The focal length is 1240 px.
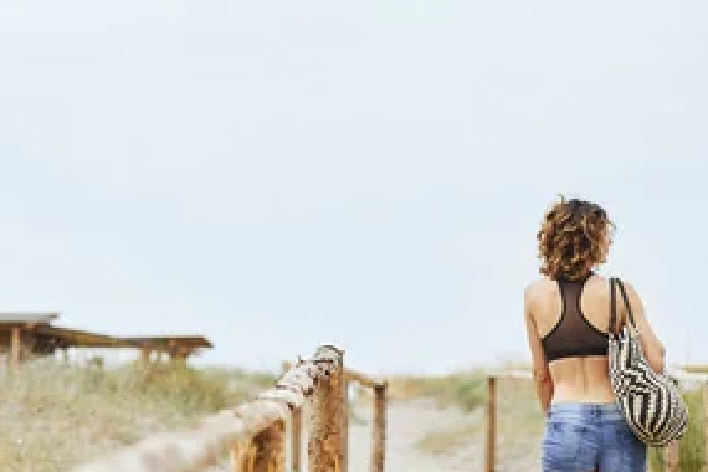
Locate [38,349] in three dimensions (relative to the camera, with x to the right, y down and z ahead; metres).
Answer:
(-5.64, 2.04, 22.39)

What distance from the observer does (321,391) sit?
5153mm

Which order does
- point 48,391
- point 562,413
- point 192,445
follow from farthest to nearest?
1. point 48,391
2. point 562,413
3. point 192,445

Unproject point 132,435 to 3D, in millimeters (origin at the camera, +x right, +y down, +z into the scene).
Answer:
(-2099, 1907, 11814)

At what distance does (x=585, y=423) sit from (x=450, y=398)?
59.0ft

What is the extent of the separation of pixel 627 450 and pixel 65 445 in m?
6.47

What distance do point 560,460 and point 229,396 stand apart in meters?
12.0

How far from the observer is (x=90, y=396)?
13.5 metres

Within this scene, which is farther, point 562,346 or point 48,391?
point 48,391

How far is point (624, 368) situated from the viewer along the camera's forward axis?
4893 millimetres

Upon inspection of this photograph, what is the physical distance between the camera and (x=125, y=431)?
1180 cm

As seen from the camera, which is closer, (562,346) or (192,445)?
(192,445)

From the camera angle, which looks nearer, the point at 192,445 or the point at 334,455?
the point at 192,445

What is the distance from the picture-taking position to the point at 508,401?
18578 millimetres

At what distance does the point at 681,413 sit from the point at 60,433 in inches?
284

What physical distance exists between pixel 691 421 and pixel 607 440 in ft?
22.0

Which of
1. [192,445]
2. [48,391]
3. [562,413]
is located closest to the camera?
[192,445]

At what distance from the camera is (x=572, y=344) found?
505cm

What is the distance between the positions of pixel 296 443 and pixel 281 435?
931 centimetres

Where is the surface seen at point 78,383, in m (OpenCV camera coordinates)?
(-3.04, 1.64, 13.75)

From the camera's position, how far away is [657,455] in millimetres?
11192

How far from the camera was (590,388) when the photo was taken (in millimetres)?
5048

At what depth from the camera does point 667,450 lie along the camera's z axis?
9784 millimetres
